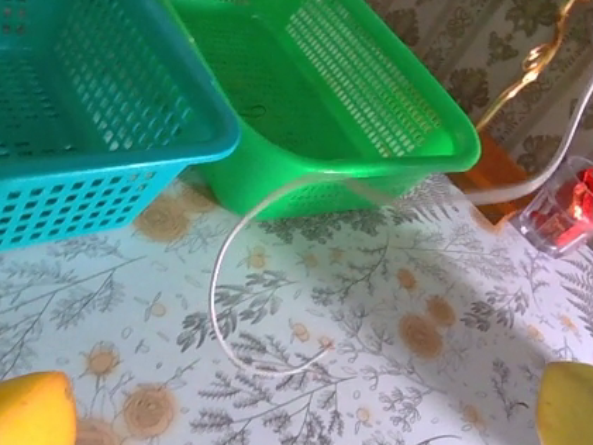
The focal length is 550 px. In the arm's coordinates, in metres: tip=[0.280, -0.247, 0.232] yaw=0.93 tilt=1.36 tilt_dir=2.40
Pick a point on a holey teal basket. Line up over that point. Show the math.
Holey teal basket: at (26, 96)
Going straight down, the gripper lands: below the picture
Error right in the picture ≈ -0.138 m
Error up in the picture ≈ 0.315 m
Picture right, in the arm's axes = (cos(yaw), sin(yaw)) = (cos(0.93), sin(0.93)) = (0.598, 0.802)
Picture up, in the arm's axes = (-sin(yaw), cos(yaw)) = (-0.802, 0.598)
Move = error right × picture right + error up × picture up = -0.138 × (0.598, 0.802) + 0.315 × (-0.802, 0.598) = (-0.335, 0.078) m
Target = tip + move = (0.280, -0.247) + (-0.335, 0.078) = (-0.055, -0.169) m
Distance to move = √((-0.335)² + 0.078²) = 0.344 m
Lined up to begin with (within 0.02 m)? 0.344 ≥ 0.02, so no
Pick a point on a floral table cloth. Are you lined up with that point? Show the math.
Floral table cloth: at (441, 317)
Going straight down, the gripper lands: below the picture
Error right in the picture ≈ 0.224 m
Error up in the picture ≈ 0.236 m
Picture right, in the arm's axes = (cos(yaw), sin(yaw)) = (cos(0.93), sin(0.93)) = (0.598, 0.802)
Picture up, in the arm's axes = (-sin(yaw), cos(yaw)) = (-0.802, 0.598)
Move = error right × picture right + error up × picture up = 0.224 × (0.598, 0.802) + 0.236 × (-0.802, 0.598) = (-0.055, 0.321) m
Target = tip + move = (0.280, -0.247) + (-0.055, 0.321) = (0.225, 0.074) m
Distance to move = √((-0.055)² + 0.321²) = 0.326 m
Lined up (within 0.02 m)? 0.326 ≥ 0.02, so no
